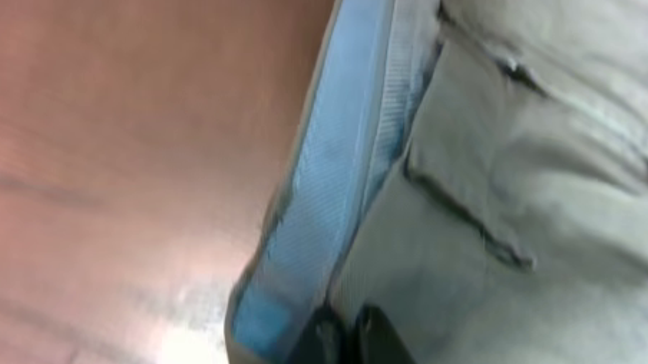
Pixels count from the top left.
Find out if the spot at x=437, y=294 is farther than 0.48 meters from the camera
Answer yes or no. no
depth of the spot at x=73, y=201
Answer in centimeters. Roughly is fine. 25 centimeters
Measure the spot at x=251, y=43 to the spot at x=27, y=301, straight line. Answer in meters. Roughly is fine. 0.17 meters
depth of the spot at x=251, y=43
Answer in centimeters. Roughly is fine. 25 centimeters
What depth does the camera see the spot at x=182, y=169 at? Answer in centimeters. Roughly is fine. 25 centimeters
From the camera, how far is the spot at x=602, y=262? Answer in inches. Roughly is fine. 9 inches
